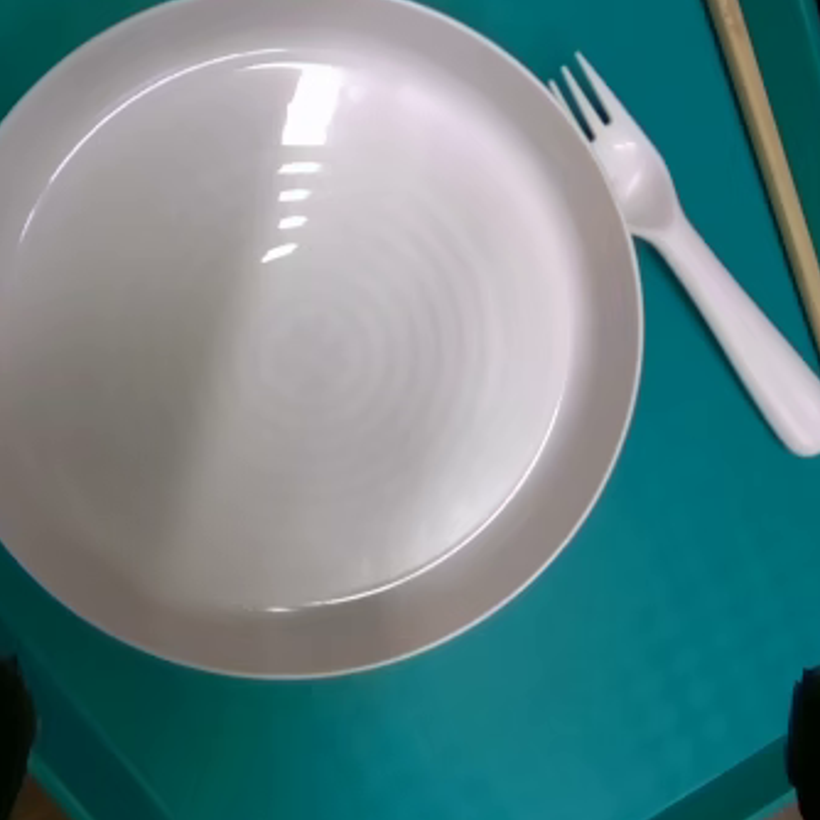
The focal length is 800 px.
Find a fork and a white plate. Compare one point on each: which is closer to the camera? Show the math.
Fork: at (799, 411), depth ~ 26.4 cm
White plate: at (288, 310), depth ~ 22.3 cm
Comparison: 22.3 < 26.4
Closer: white plate
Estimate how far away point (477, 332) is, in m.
0.24
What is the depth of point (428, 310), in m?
0.23
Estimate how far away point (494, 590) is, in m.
0.24
